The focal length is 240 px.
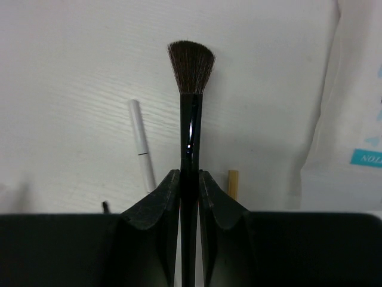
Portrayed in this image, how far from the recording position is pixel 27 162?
174 millimetres

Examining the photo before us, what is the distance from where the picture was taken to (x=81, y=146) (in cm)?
17.4

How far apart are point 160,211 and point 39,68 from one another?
0.520 feet

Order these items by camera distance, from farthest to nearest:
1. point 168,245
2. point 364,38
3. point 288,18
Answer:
point 288,18 > point 364,38 > point 168,245

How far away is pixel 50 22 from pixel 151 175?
0.452ft

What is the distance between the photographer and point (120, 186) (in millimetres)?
174

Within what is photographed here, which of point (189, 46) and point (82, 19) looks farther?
point (82, 19)

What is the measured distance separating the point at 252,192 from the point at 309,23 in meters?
0.132

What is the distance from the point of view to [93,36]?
0.571 feet

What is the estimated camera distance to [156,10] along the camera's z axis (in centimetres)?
17.4

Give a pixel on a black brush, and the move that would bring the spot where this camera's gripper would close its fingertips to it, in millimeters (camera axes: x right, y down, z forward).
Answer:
[191, 66], offset (1, -66, -10)

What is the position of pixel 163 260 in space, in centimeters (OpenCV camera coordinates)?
(-0.7, 3.5, 6.9)

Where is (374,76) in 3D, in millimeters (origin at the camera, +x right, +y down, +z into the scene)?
(107, -38, 134)

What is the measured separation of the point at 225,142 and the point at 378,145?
0.092 m

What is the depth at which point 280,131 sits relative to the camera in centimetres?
17.3

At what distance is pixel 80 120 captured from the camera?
0.570 feet

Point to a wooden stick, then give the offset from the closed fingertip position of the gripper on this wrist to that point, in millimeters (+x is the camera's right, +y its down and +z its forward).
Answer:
(233, 182), offset (32, 8, 21)

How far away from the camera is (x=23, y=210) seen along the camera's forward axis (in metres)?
0.173

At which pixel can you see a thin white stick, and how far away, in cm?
(141, 144), 17.3 cm

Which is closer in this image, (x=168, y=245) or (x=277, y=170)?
(x=168, y=245)
